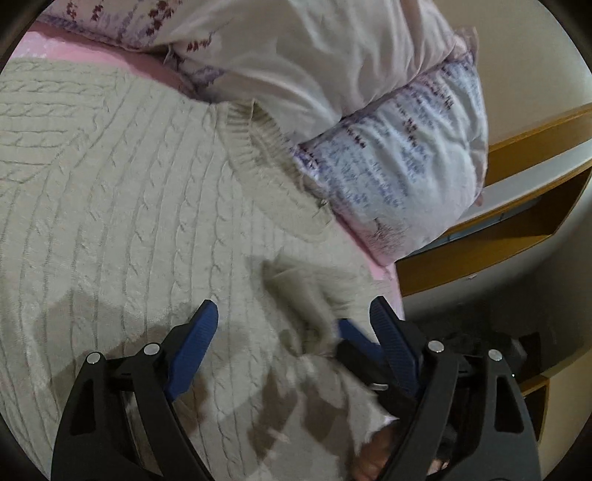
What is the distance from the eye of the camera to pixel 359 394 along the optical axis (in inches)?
9.41

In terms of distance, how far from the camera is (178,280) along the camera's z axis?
0.115 meters

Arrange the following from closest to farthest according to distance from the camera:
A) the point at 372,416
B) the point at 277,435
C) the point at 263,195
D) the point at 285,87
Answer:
the point at 277,435
the point at 285,87
the point at 263,195
the point at 372,416

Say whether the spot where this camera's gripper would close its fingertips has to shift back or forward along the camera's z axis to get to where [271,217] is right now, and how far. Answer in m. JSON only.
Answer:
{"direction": "forward", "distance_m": 0.086}

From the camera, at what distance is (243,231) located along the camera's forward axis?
175 millimetres

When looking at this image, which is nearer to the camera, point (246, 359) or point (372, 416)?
point (246, 359)

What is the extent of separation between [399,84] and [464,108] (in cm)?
15.8

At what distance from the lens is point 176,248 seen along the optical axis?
120mm

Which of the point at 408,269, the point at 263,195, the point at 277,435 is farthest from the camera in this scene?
the point at 408,269

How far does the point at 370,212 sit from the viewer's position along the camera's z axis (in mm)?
350

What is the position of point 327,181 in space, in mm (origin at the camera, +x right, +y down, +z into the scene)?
(44, -81, 301)

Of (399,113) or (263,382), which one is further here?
(399,113)

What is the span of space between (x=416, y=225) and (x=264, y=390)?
38.3cm

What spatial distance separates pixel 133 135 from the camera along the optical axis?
0.108 metres

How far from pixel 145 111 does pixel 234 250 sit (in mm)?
124

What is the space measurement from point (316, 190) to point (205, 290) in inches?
8.64

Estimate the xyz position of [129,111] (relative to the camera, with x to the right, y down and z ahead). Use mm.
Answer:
(-112, -88, 106)

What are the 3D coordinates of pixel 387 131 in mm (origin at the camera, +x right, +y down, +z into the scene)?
(126, -150, 269)

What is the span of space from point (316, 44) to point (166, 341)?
0.220 meters

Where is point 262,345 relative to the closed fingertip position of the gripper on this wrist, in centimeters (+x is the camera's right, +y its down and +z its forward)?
(-2.3, 3.9, 1.9)

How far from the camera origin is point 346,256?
1.126 feet

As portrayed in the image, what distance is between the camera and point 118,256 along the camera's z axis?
0.088 m

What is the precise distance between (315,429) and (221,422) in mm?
104

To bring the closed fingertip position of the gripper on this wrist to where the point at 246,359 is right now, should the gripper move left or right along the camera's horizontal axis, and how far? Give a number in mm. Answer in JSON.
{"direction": "left", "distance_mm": 32}

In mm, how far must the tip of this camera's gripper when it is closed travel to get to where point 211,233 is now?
71

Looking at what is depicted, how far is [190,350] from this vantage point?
7.7 cm
